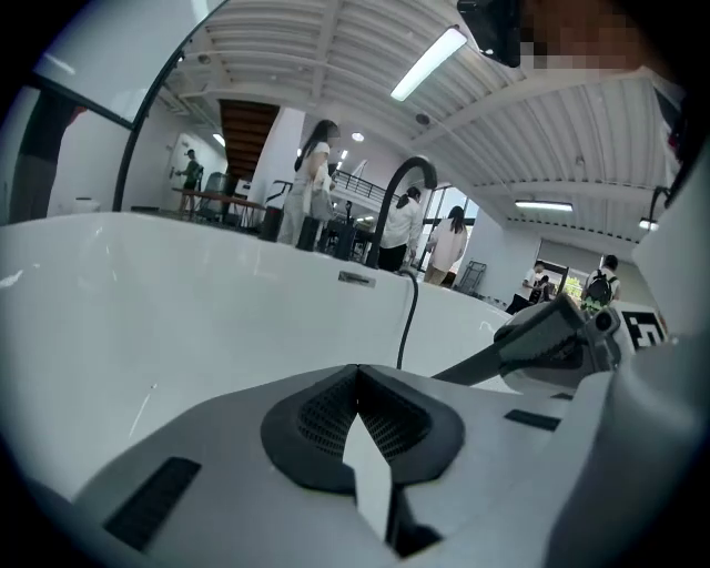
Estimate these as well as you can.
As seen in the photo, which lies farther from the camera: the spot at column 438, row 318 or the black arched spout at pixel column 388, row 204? Looks like the spot at column 438, row 318.
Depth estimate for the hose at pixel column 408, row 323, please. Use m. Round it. That's 0.53 m.
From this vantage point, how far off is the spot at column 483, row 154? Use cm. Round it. I'd estimate 212 cm.
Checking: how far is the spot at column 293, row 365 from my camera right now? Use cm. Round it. Approximately 45 cm.
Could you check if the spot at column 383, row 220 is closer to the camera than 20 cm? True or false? False
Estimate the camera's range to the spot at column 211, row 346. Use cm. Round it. 37 cm.
